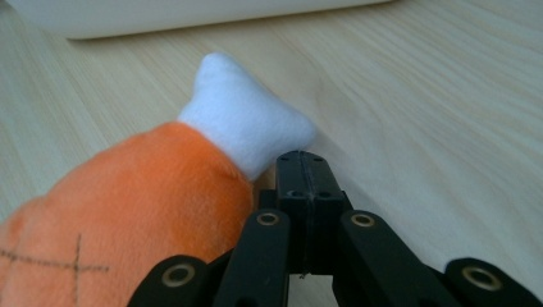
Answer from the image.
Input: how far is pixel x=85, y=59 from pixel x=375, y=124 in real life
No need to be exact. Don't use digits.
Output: Eighteen centimetres.
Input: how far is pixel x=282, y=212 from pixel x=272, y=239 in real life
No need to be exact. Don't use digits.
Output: One centimetre.
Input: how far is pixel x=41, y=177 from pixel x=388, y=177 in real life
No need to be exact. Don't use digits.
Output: Seventeen centimetres.
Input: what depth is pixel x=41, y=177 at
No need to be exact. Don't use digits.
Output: Fourteen centimetres.
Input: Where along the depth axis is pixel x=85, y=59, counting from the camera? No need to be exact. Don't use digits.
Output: Seventeen centimetres.
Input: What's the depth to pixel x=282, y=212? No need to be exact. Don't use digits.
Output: Seven centimetres.
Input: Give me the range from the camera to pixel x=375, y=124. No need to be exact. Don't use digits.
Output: Fourteen centimetres.
